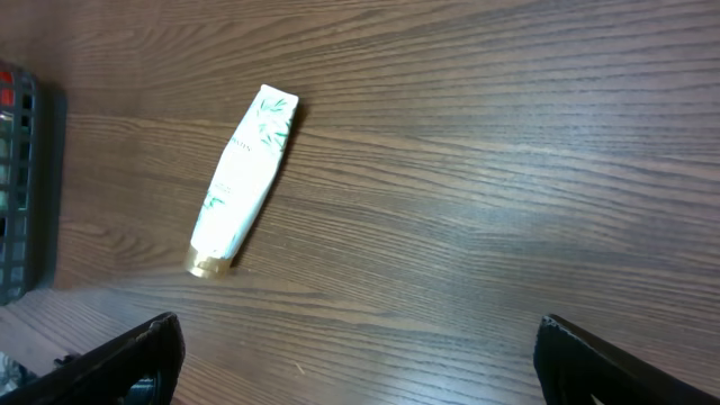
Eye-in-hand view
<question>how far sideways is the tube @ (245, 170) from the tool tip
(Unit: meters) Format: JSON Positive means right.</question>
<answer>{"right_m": -0.12}</answer>
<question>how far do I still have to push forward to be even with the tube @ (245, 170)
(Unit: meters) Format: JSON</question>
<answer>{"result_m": 0.28}</answer>
